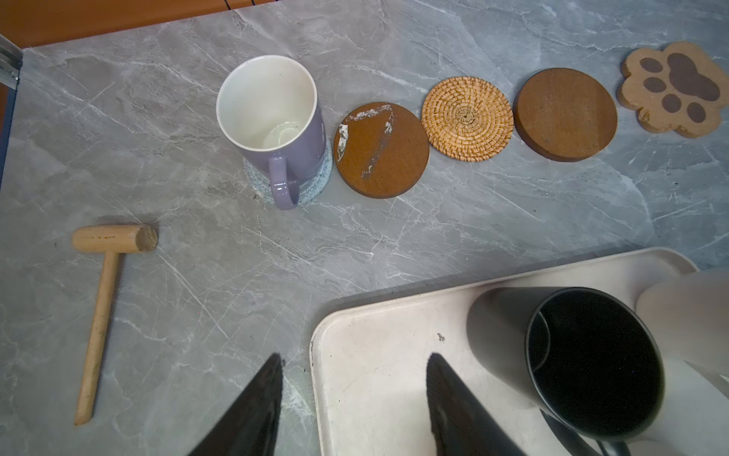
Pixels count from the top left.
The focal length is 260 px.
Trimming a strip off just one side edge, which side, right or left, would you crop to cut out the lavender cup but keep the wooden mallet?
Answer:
right
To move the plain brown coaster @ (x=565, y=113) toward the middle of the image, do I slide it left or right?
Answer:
left
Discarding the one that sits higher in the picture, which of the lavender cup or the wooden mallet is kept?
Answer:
the wooden mallet
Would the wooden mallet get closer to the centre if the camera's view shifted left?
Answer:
yes
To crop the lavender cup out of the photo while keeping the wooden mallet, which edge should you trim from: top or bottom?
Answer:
top
